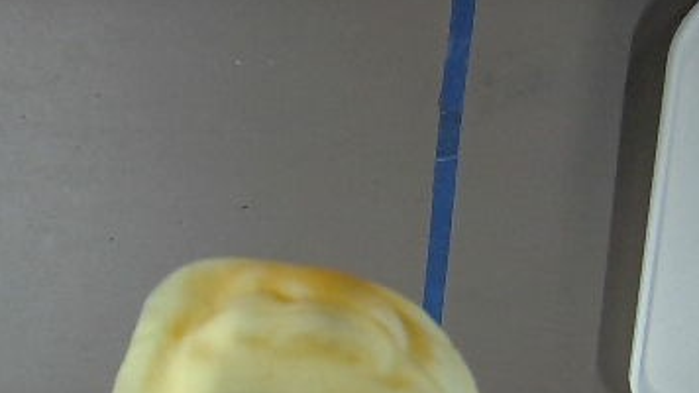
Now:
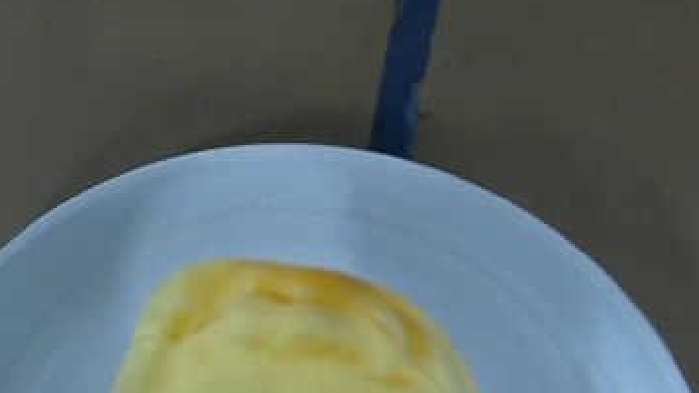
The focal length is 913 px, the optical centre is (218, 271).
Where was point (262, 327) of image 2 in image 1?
moved
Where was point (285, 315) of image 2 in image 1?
moved
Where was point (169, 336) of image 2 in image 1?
moved
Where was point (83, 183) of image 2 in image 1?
out of view
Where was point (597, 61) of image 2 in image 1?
out of view
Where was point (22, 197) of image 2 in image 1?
out of view
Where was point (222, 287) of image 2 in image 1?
moved
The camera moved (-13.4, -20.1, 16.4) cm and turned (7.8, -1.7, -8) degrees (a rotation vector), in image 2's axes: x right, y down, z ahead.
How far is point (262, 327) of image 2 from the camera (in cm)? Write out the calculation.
In image 1: it moved, so can't triangulate
Depth ≈ 16.3 cm
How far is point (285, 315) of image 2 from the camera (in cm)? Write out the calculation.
In image 1: it moved, so can't triangulate
Depth ≈ 16.4 cm
